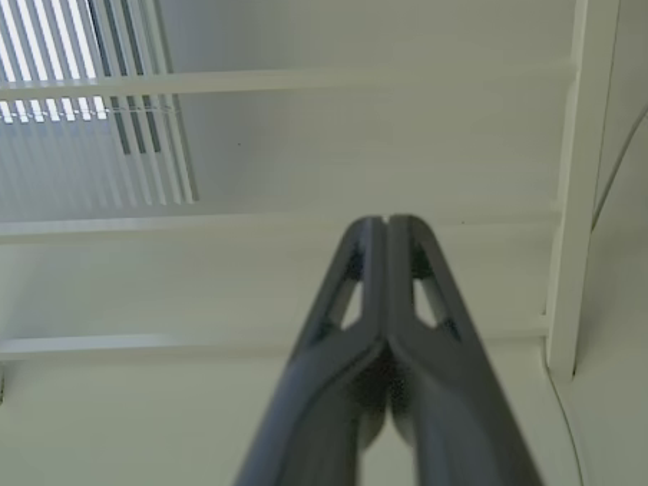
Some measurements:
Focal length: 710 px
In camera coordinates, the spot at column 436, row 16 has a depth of 97 cm.
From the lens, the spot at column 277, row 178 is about 109 cm away.
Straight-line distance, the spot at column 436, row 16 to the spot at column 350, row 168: 26 cm.
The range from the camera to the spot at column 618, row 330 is 102 cm.
